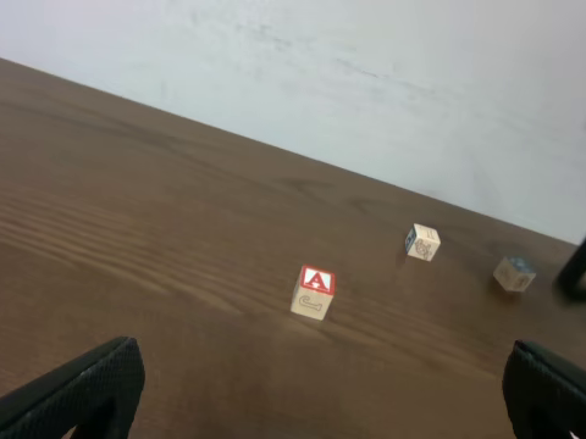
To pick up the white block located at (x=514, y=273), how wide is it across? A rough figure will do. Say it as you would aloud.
Four centimetres
